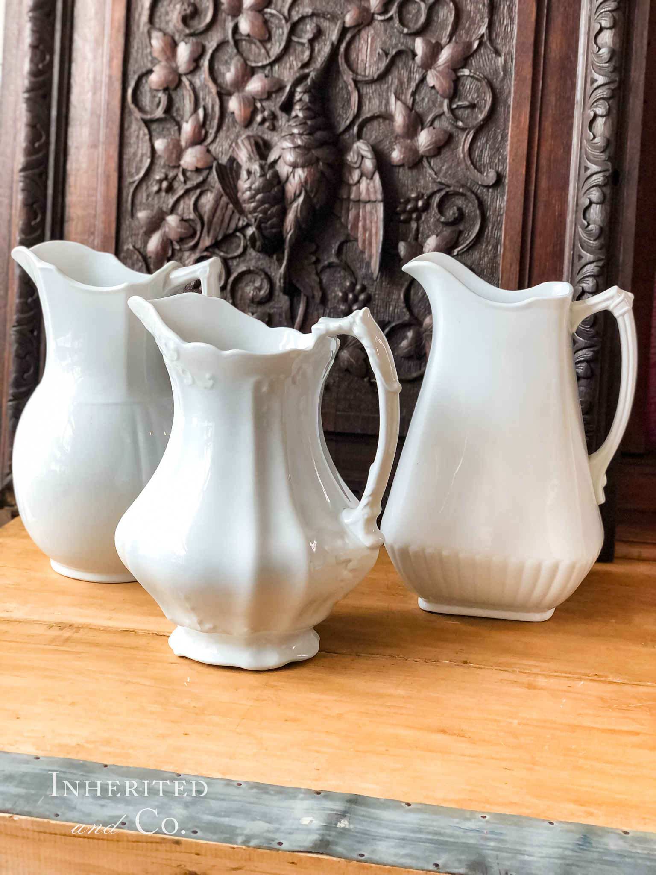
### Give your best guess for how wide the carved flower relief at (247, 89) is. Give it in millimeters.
That'd be about 45 mm.

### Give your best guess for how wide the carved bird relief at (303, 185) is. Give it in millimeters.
That'd be about 121 mm.

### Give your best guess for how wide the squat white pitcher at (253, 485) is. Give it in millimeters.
That'd be about 133 mm.

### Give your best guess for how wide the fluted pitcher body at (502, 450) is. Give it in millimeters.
That'd be about 129 mm.

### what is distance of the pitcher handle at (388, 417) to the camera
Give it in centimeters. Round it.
Looks like 71 cm.

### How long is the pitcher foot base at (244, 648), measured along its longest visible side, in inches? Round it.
3 in, roughly.

